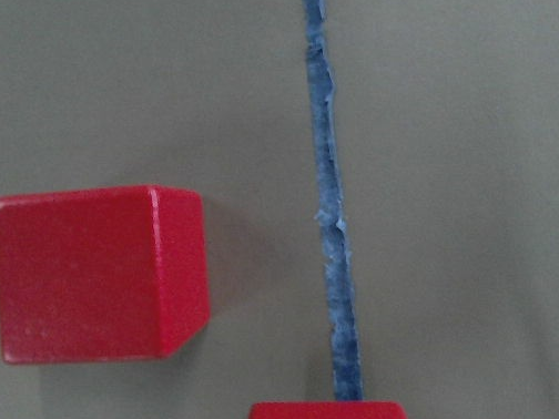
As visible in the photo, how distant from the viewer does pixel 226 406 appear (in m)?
0.189

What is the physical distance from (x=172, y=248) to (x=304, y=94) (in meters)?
0.075

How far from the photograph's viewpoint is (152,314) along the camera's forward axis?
140 millimetres

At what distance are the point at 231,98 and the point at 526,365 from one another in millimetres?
142

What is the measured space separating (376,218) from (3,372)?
155 millimetres

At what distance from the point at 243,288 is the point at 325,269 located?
31mm

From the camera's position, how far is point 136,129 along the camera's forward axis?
0.634 feet

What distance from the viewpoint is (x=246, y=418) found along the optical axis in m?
0.188

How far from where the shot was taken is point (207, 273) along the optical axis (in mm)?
190

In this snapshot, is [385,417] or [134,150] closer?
[385,417]

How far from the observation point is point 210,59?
7.47 inches

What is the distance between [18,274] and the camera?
14.5cm

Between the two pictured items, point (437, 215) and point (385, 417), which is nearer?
point (385, 417)

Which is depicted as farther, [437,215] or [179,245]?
[437,215]

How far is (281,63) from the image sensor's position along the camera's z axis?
0.613ft

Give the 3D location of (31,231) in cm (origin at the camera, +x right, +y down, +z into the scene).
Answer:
(-7.0, 0.6, 14.5)

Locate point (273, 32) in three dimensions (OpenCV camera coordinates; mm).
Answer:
(-2, -64, 187)

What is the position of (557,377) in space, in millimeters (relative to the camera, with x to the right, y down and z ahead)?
(97, 59, 176)

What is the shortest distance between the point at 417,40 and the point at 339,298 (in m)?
0.096

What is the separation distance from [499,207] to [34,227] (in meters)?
0.149

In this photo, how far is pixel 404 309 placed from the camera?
182mm
